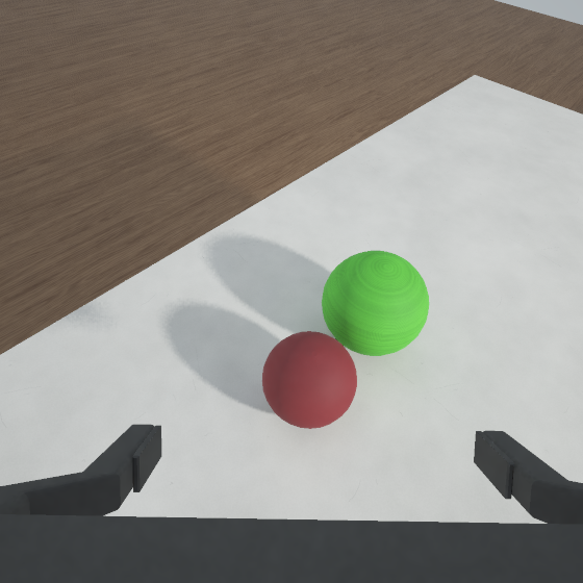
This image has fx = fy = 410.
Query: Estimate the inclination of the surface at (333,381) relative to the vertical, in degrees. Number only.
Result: 53
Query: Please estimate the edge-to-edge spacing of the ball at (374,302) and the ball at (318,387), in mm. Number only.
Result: 7
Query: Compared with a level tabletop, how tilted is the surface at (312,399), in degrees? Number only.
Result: 51
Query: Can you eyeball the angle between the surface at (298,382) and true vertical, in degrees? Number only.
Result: 53
